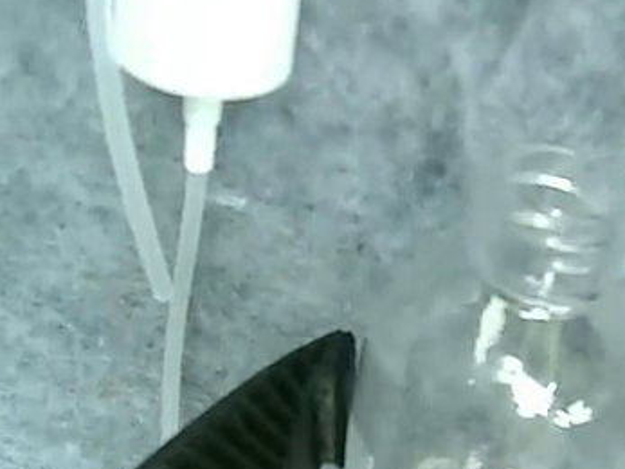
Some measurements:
depth to pixel [148, 91] = 127 millimetres
depth of pixel [562, 376] = 130 millimetres
pixel [218, 31] vs pixel [42, 249] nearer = Pixel [218, 31]
pixel [251, 291] range from camera = 143 millimetres
range to pixel [370, 392] = 141 millimetres
camera-to-pixel [371, 186] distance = 126 millimetres
